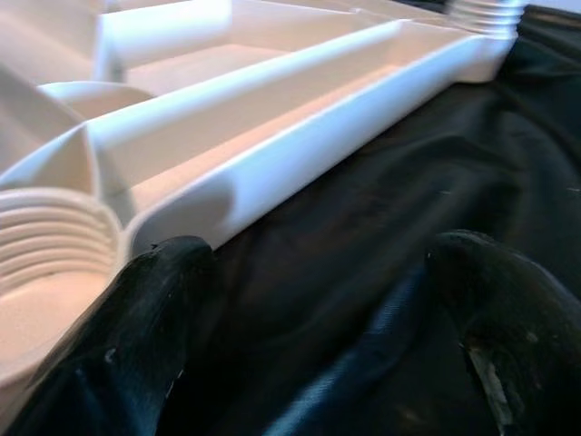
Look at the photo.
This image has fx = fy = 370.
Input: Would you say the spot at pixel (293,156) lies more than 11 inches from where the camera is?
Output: no
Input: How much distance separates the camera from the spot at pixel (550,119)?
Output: Around 24.3 centimeters.
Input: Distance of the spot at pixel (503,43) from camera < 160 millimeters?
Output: no
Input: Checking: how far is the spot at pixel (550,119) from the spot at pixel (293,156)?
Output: About 20.3 centimeters.
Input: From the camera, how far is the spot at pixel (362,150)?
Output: It's 20.1 centimeters away.
